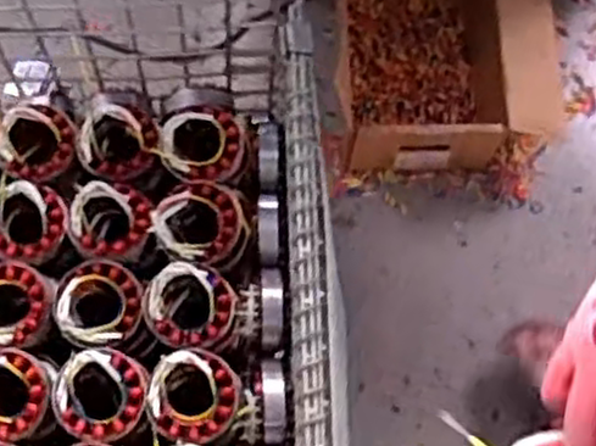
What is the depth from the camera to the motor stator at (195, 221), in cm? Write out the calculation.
Opposite edges: (152, 226), (250, 226)
Actual size across the line of sight: about 10.1 cm
Size in pixels = 250 - 152 = 98 px
Focal length: about 890 px
Depth = focal length * actual size / size in pixels = 890 * 10.1 / 98 = 91.7 cm
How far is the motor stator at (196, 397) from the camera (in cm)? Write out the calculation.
Opposite edges: (147, 398), (246, 398)
Actual size across the line of sight: about 9.4 cm
Size in pixels = 246 - 147 = 99 px
Depth = focal length * actual size / size in pixels = 890 * 9.4 / 99 = 84.5 cm
